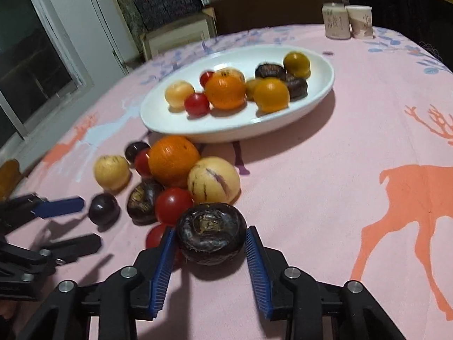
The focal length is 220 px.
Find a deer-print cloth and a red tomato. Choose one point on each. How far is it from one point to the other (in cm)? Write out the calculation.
Deer-print cloth: at (314, 197), depth ≈ 14.6 cm
Red tomato: at (174, 200), depth ≈ 15.7 cm
Offset in the image plane ≈ 10.3 cm
Depth offset = 15.7 − 14.6 = 1.1 cm
Total distance = √(offset in the image plane² + depth offset²) = √(10.3² + 1.1²) = 10.4 cm
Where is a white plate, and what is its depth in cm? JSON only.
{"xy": [234, 125], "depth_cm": 17.0}
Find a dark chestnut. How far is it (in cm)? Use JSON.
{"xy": [211, 231], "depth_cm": 11.6}
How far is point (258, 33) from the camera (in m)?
0.524
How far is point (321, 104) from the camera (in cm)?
21.6
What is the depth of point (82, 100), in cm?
122.0
